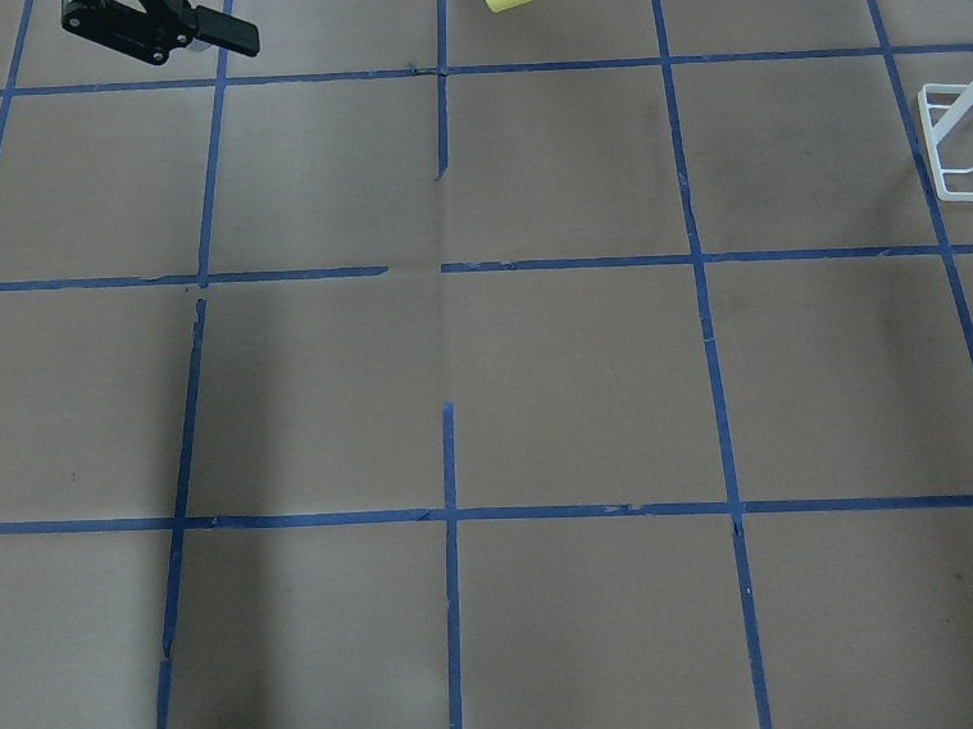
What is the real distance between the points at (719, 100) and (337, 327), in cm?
46.8
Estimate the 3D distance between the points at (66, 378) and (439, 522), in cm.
38.4
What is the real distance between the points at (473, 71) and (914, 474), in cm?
58.2
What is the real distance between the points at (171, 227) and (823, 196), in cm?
66.0
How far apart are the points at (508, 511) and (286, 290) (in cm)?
30.1
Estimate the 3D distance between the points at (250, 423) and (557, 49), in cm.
51.8
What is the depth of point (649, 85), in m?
0.956
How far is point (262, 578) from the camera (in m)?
0.771
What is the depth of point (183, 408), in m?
0.838
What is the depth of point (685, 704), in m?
0.713
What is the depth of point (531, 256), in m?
0.881
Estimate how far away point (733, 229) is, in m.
0.881
